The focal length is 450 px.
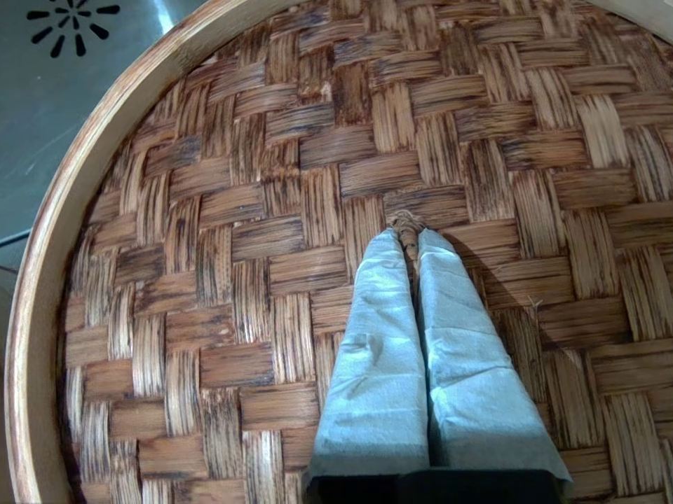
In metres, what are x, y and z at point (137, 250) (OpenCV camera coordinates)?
(-0.068, 0.000, 0.162)

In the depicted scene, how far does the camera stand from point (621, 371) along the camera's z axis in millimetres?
120

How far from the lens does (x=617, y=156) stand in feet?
0.424

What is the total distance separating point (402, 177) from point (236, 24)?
92 millimetres

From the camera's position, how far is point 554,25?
0.473ft

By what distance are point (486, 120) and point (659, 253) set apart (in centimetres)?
6.4

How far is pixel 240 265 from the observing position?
15.0 cm

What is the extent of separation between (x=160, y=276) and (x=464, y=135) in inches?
4.35

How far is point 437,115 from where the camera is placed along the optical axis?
5.68 inches

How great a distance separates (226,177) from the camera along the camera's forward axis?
15.8cm

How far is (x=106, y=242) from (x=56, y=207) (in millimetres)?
23

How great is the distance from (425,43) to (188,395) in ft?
0.459

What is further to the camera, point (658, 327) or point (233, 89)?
point (233, 89)

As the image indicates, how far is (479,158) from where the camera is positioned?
13.8cm

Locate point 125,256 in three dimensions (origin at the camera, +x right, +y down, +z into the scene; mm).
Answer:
(-73, 2, 164)

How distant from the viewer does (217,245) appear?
0.153 m

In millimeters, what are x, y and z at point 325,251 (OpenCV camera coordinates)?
(-3, 0, 143)

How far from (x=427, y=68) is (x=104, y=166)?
4.92 inches

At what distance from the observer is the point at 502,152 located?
0.448ft
